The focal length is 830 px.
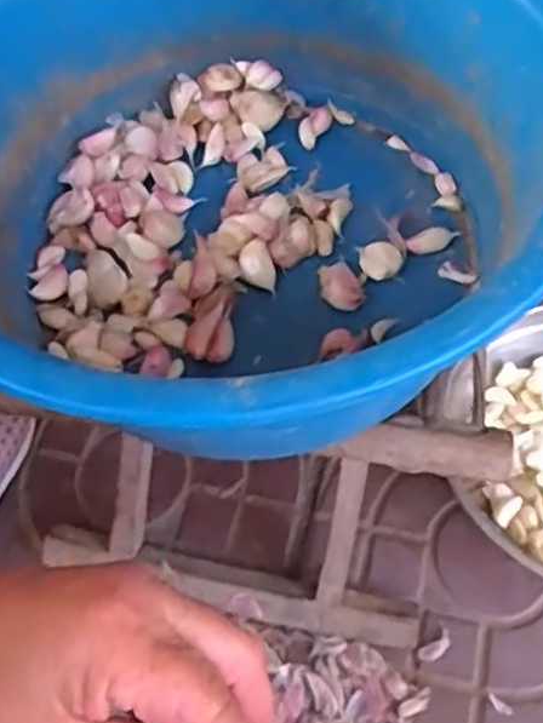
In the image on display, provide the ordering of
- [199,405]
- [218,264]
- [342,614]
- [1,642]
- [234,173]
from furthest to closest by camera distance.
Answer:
[342,614] → [234,173] → [218,264] → [199,405] → [1,642]

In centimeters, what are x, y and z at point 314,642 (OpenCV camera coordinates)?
(3.3, 21.1, 67.3)

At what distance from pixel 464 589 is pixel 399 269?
32.9 centimetres

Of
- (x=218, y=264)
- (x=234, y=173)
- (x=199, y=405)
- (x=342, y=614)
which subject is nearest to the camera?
(x=199, y=405)

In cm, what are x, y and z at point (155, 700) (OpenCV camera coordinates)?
(-3.2, 9.4, 25.1)

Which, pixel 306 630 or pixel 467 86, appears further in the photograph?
pixel 306 630

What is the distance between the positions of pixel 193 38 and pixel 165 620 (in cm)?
38.3

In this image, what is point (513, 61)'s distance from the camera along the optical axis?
421 mm

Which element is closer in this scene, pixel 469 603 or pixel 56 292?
pixel 56 292

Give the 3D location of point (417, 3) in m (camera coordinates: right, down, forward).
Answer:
(0.086, -0.210, 0.459)

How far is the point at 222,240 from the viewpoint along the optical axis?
0.473 metres

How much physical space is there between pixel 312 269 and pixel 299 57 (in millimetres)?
159

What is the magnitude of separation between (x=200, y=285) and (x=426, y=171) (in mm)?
166

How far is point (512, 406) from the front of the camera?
2.425ft

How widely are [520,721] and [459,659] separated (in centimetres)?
5.6

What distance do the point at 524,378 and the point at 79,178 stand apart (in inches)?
17.28

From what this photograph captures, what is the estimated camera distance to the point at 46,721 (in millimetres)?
247

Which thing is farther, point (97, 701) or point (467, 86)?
point (467, 86)

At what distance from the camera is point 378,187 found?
0.511m

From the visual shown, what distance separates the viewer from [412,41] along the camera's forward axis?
0.479 meters

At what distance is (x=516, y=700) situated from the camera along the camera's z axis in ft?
2.142

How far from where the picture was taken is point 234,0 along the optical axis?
0.505 m

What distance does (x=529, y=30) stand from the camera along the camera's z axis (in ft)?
1.316
